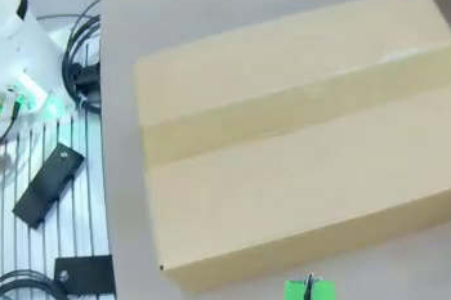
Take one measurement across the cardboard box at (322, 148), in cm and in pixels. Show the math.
True size ≈ 25.9 cm
Edge pixels: (288, 17), (349, 249)
Apparent size = √((349 − 288)² + (249 − 17)²) = 240 px
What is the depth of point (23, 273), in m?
0.635
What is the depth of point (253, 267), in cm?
44.7
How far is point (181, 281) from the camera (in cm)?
43.1
